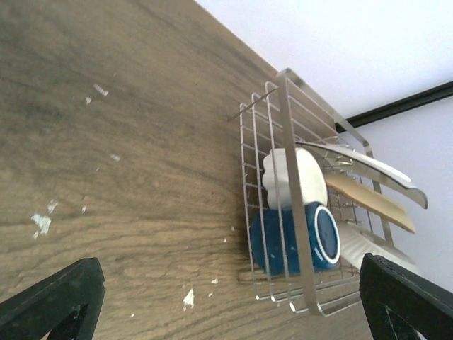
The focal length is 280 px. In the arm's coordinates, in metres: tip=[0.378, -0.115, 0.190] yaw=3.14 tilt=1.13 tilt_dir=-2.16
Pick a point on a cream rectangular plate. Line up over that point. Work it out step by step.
Cream rectangular plate: at (368, 202)
Where the gripper would land: (46, 285)
Offset right in the picture ≈ 0.405 m
Offset up in the picture ≈ 0.130 m
Picture right, in the arm's axes = (cos(yaw), sin(yaw)) = (cos(3.14), sin(3.14)) = (-1.000, 0.002)
Picture up, in the arm's axes = (-sin(yaw), cos(yaw)) = (-0.002, -1.000)
Move = offset right · picture right + offset up · picture up = 0.405 · (-1.000, 0.002) + 0.130 · (-0.002, -1.000) = (-0.405, -0.129) m
Target = tip + move = (0.378, -0.115) + (-0.405, -0.129) = (-0.027, -0.244) m
Distance to move = √((-0.405)² + (-0.129)²) = 0.425 m
Lined up to begin with (within 0.02 m)? 0.425 ≥ 0.02, so no
